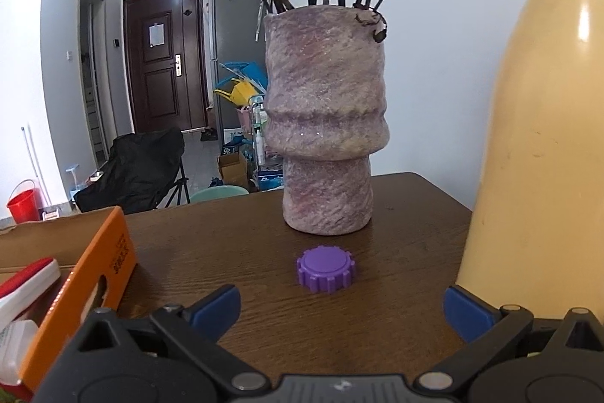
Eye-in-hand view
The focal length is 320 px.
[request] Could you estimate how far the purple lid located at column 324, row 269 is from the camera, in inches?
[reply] 11.1in
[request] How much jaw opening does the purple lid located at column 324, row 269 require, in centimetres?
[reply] 5.2cm
